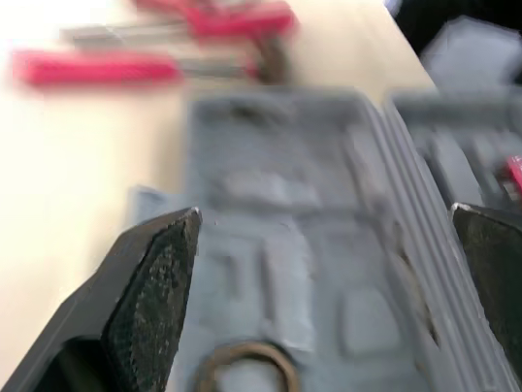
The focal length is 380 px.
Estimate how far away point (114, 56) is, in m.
0.269
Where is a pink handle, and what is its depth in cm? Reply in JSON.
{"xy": [34, 67], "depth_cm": 25.1}
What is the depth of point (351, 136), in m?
0.229
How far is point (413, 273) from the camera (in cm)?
17.9
